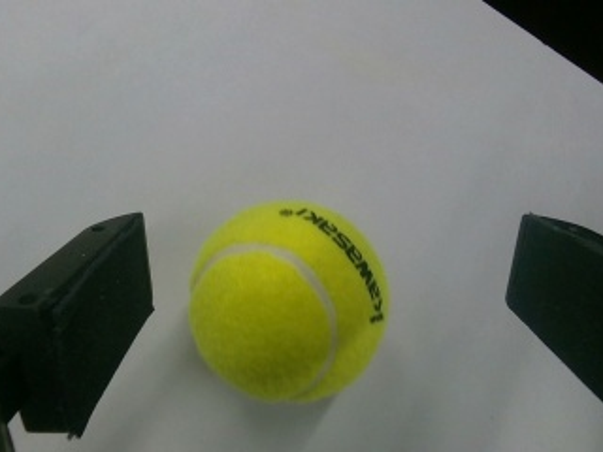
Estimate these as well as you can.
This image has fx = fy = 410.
camera-to-yellow tennis ball distance: 110 mm.
object width the yellow tennis ball: 61 mm.
